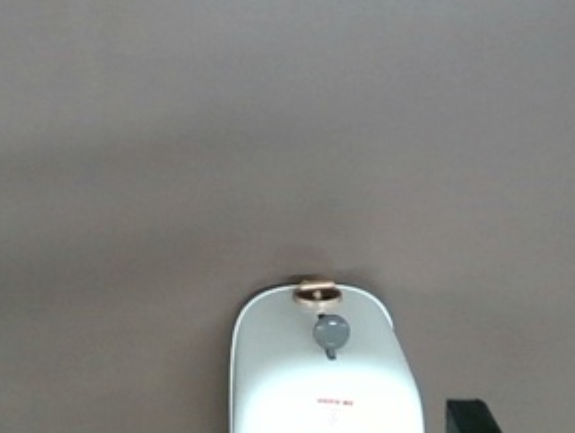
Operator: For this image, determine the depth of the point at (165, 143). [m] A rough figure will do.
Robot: 0.64m
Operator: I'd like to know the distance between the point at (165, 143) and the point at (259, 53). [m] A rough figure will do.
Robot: 0.11m
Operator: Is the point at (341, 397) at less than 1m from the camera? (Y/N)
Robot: Y
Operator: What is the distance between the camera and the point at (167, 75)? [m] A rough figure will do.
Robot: 0.62m
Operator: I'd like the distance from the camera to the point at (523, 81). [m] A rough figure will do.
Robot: 0.63m
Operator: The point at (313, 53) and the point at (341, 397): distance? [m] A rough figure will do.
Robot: 0.27m
